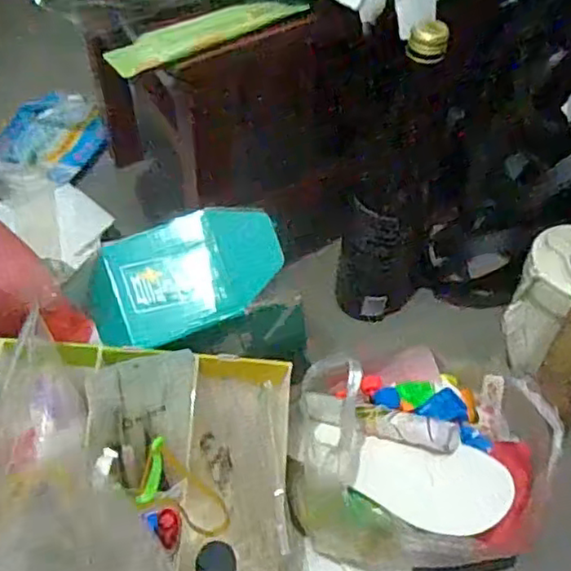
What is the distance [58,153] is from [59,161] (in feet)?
0.039

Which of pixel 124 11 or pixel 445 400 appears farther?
pixel 445 400

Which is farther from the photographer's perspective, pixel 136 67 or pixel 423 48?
pixel 423 48

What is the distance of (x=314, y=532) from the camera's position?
494 millimetres

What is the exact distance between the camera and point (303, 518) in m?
0.499

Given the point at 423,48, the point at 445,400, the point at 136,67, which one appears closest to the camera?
the point at 136,67

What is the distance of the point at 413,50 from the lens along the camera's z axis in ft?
1.564

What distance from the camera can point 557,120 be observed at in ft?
1.999

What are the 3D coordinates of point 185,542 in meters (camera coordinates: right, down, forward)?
(-0.072, 0.184, 0.455)

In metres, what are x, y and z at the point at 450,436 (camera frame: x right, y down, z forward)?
(0.125, 0.115, 0.488)

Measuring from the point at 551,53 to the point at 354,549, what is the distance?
468mm

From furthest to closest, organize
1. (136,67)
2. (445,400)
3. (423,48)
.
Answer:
(445,400) → (423,48) → (136,67)

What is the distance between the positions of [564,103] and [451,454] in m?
0.342

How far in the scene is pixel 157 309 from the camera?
0.474 meters

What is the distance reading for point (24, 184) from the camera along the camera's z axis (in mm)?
759

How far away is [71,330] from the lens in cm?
58.5

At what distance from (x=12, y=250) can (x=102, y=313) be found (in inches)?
5.29

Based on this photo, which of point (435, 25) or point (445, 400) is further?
point (445, 400)

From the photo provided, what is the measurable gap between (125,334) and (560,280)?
36.5cm

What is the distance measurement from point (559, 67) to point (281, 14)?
0.288 meters

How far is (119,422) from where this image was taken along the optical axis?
0.453 meters

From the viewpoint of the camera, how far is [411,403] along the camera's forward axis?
0.540 meters

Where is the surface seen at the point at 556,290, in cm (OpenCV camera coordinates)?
(23.3, 0.5, 55.8)
